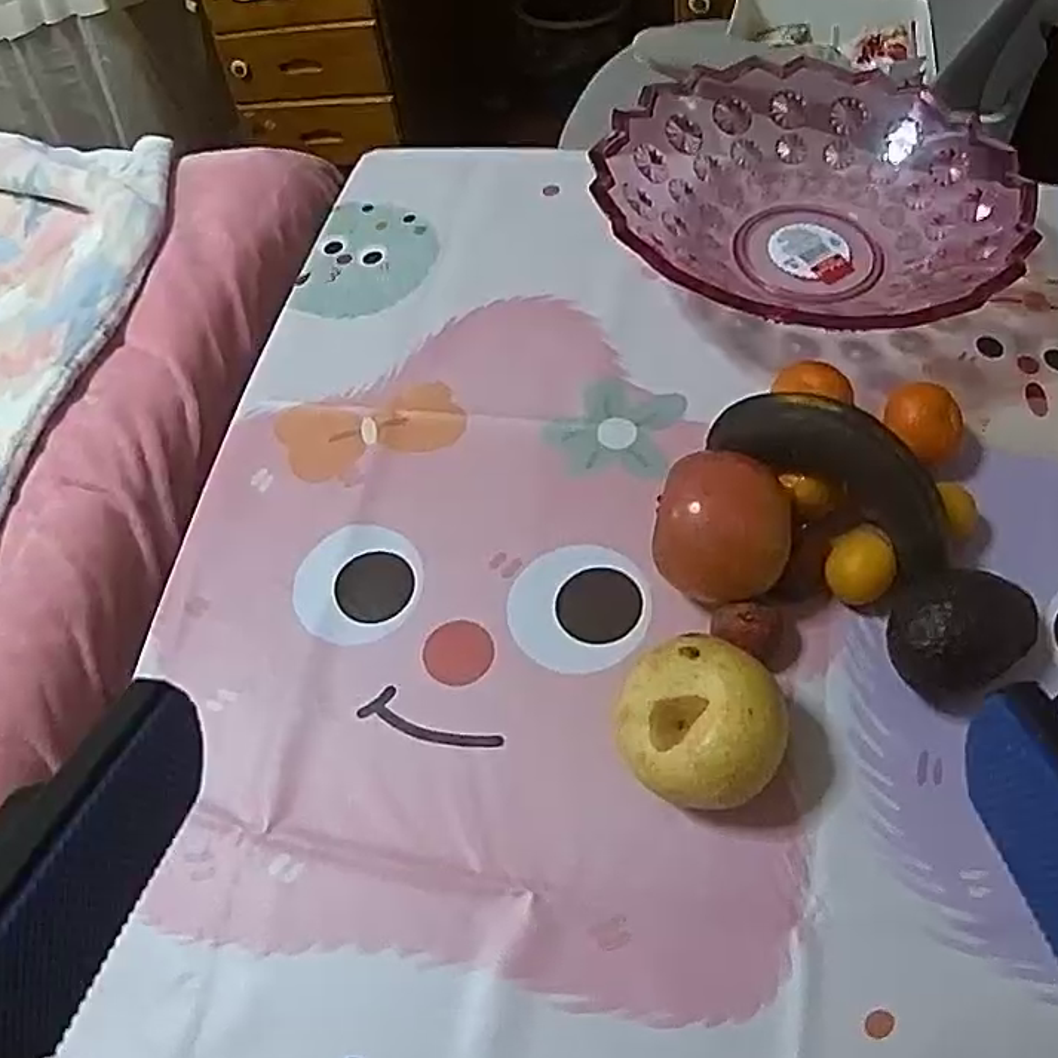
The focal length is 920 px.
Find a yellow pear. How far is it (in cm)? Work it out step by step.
Position in the image: (702, 721)
Edges: (662, 797), (743, 650)
Span in pixels = sqrt((743 - 662)**2 + (797 - 650)**2) = 168 px
Physical span ~ 6.7 cm
Distance = focal length * physical span / span in pixels = 920 * 6.7 / 168 = 36.7 cm
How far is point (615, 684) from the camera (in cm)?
41.0
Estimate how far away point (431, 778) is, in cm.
38.7
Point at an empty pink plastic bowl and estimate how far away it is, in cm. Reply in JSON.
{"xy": [818, 192], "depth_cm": 61.4}
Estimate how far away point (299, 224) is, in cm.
90.2
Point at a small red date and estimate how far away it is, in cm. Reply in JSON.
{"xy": [747, 625], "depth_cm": 39.7}
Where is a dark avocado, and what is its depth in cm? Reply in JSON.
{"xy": [962, 629], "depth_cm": 36.0}
